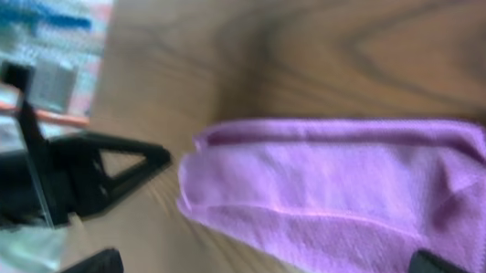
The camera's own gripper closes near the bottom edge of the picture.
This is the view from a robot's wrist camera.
from the fingertips, is the purple cloth at (341, 193) under 30 centimeters away
Answer:
Yes.
